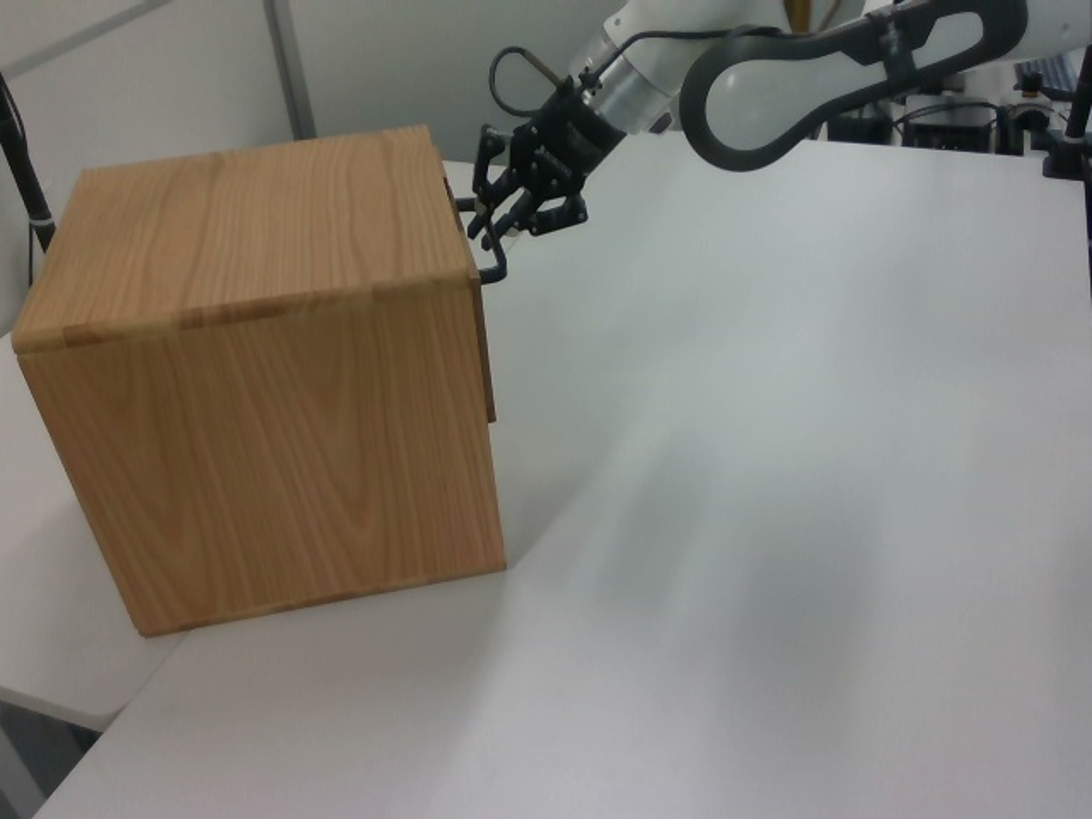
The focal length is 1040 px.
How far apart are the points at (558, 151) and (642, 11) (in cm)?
13.7
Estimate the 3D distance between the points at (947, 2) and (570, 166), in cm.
33.4
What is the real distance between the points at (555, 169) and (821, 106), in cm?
26.7
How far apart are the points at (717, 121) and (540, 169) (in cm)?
21.6
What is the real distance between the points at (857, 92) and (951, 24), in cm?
7.9
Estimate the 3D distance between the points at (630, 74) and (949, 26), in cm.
25.3
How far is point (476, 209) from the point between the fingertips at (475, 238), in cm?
3.4
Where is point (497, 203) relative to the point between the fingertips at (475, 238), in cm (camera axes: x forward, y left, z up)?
-3.6, -2.4, 2.6
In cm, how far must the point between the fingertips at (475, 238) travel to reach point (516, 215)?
5.2
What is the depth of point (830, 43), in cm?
77.8
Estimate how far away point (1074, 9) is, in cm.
78.0
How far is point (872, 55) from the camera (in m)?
0.776
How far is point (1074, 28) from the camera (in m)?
0.792
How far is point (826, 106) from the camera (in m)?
0.793
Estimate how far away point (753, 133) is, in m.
0.798
